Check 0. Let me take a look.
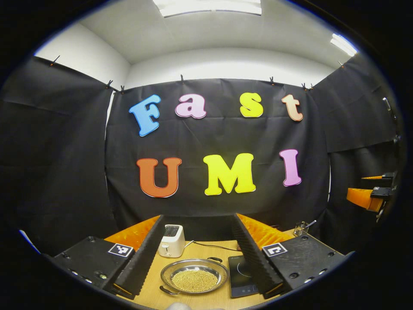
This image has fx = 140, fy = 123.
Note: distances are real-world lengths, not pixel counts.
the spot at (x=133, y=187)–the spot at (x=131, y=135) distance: 15.2 inches
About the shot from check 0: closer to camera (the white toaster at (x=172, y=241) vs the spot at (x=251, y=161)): the white toaster at (x=172, y=241)
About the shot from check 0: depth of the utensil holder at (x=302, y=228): 20.6 inches
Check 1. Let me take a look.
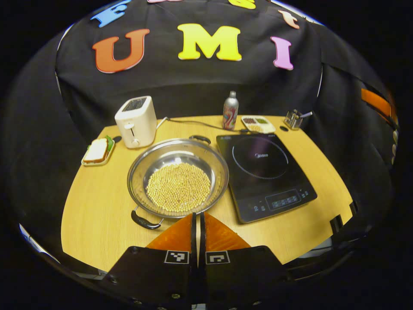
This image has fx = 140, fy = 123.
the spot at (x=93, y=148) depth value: 15.6 inches
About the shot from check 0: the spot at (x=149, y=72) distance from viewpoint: 46.0 inches
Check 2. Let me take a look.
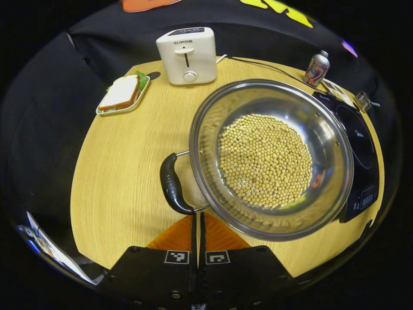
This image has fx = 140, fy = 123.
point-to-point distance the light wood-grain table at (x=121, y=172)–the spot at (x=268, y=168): 9.1 inches
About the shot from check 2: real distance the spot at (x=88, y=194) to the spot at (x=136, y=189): 4.6 inches
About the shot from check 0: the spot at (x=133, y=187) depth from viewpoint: 30.6 inches
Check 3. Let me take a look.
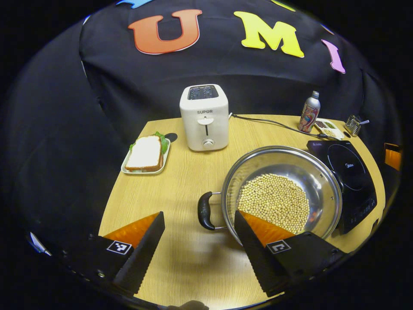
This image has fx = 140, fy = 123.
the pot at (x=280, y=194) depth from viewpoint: 9.5 inches
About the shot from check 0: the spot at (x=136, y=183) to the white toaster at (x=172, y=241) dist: 18.9 inches
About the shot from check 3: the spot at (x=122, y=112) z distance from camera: 20.1 inches
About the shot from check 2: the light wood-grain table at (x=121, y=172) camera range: 7.7 inches
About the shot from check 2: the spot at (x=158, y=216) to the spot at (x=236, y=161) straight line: 5.6 inches
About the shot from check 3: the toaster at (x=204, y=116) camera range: 11.2 inches
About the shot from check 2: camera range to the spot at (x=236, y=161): 7.5 inches
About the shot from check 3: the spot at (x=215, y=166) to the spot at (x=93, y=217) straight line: 23.5 inches
